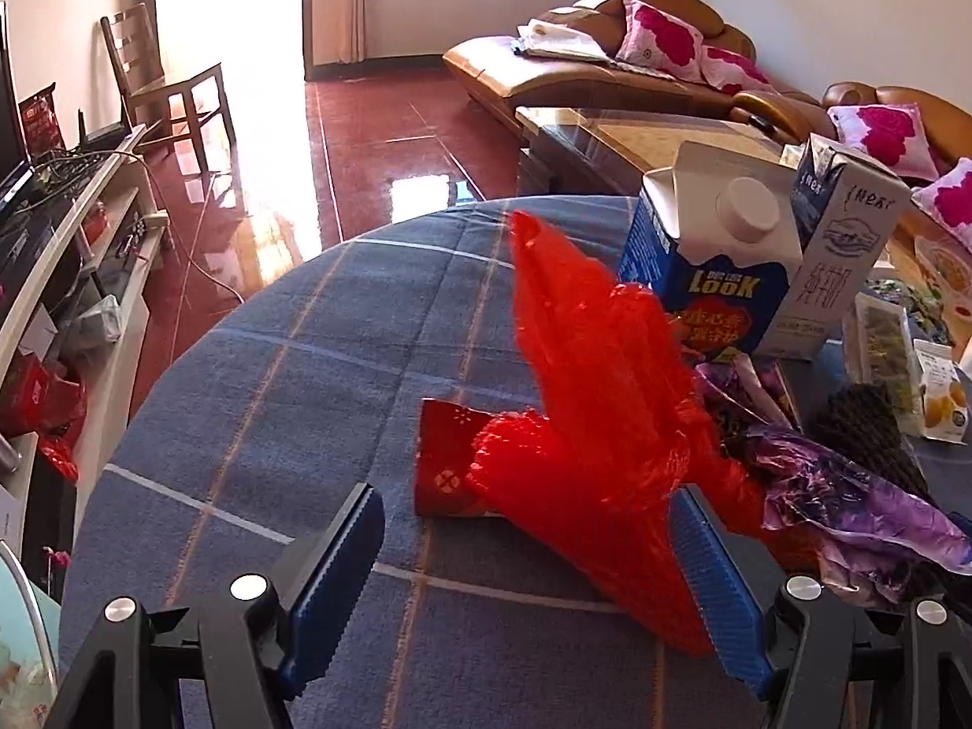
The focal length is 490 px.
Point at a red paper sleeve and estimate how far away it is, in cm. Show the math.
Location: (447, 473)
Edges: (453, 516), (457, 404)
Size in pixels = sqrt((457 - 453)^2 + (516 - 404)^2) = 112 px
True size ≈ 4.3 cm
Depth = focal length * true size / size in pixels = 490 * 4.3 / 112 = 18.8 cm
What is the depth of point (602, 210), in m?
0.340
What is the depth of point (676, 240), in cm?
20.4
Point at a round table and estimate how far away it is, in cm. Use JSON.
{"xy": [274, 418], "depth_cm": 19.1}
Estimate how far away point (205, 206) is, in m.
1.488
